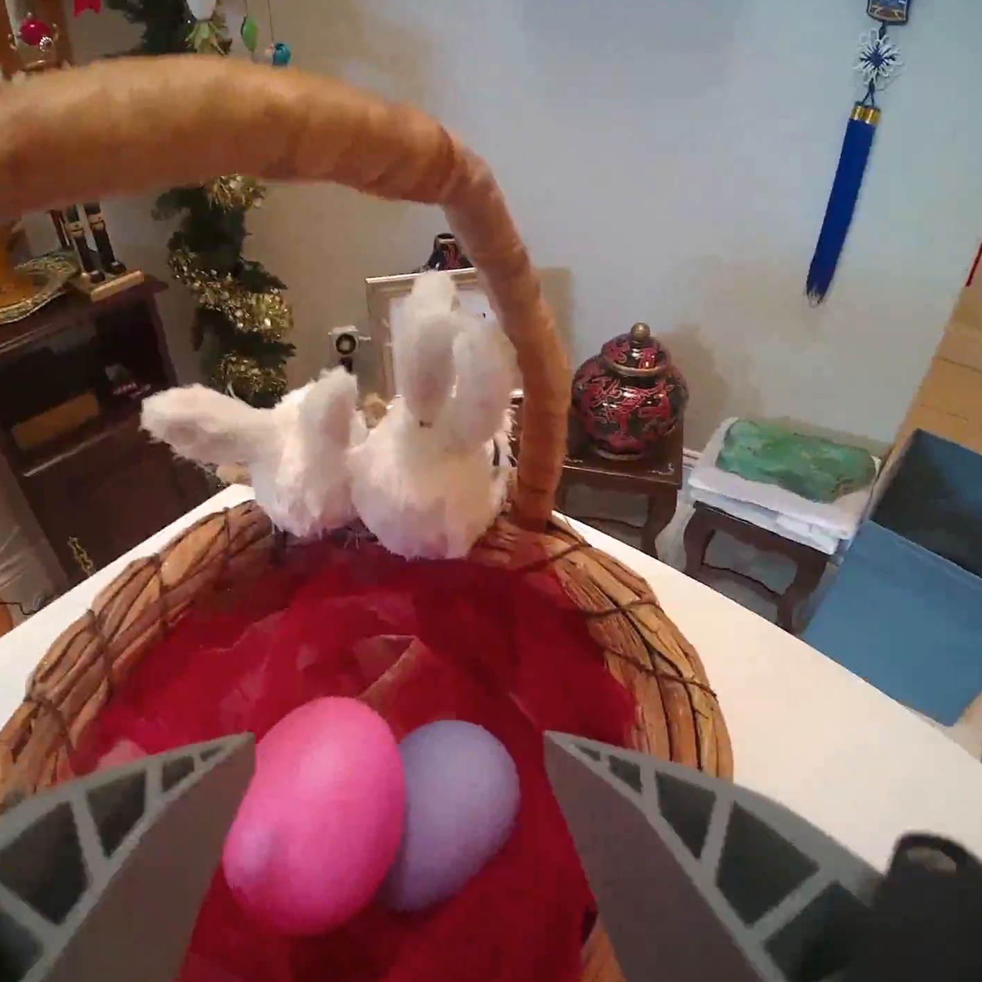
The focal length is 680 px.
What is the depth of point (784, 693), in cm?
33.5
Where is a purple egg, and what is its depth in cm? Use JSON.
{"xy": [450, 815], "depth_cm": 16.4}
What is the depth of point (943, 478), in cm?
124.3
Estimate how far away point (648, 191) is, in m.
1.19
